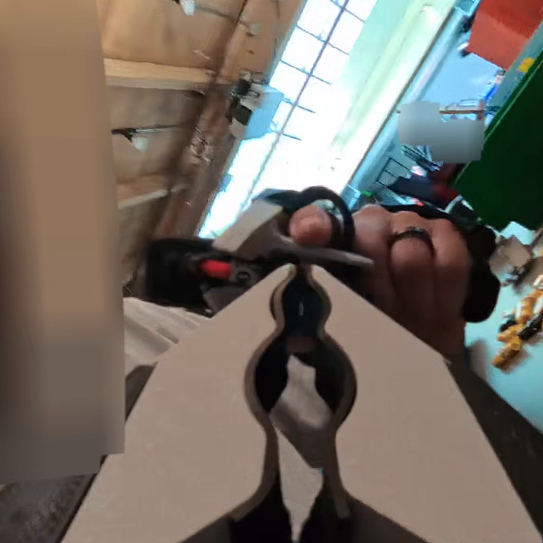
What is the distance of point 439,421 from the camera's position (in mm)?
79

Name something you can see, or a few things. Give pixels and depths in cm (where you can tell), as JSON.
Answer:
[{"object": "black-and-red lego assembly", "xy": [196, 269], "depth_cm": 19.7}, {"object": "ring", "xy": [414, 233]}]

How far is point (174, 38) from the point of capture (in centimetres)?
482.2

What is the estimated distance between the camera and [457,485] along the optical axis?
68 millimetres

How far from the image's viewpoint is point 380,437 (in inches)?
3.02
